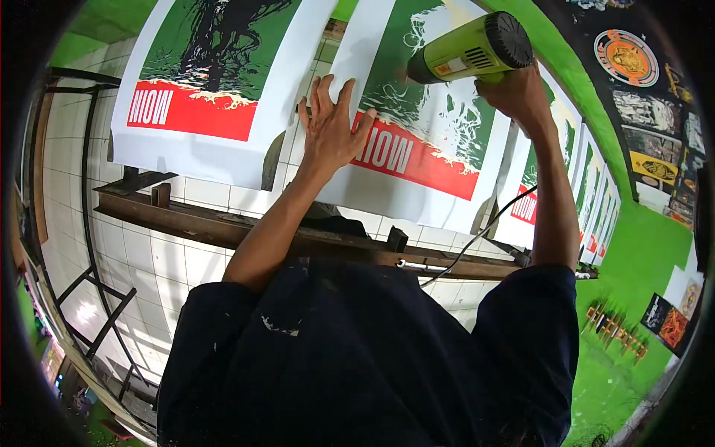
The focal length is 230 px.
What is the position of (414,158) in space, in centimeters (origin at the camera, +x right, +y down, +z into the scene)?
(10.3, -12.5, 43.9)

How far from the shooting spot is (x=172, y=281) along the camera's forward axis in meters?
1.112

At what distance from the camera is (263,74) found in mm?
311

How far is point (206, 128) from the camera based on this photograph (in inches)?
12.35

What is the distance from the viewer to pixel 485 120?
45.1 centimetres

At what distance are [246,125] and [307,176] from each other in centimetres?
16.1

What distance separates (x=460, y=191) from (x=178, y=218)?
0.595 metres

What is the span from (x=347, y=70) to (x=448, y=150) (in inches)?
10.34

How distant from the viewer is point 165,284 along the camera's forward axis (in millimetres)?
1097

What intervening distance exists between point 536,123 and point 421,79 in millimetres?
203

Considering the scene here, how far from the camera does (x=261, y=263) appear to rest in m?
0.274

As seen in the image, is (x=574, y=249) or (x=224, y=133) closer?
(x=574, y=249)

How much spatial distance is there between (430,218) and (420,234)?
99.6 cm

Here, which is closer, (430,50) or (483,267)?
(430,50)

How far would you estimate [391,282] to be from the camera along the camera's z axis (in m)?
0.294

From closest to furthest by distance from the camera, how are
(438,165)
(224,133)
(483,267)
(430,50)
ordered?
1. (430,50)
2. (224,133)
3. (438,165)
4. (483,267)

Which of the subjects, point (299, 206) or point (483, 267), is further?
point (483, 267)

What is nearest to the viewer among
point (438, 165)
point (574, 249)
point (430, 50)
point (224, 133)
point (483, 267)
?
point (574, 249)

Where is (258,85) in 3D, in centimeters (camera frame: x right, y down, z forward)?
(-18.2, -23.5, 31.7)

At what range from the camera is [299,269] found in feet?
0.945

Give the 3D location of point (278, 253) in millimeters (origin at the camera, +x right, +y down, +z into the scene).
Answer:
(-116, 44, 297)

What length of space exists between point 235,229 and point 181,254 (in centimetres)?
117.1

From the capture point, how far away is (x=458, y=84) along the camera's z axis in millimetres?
408
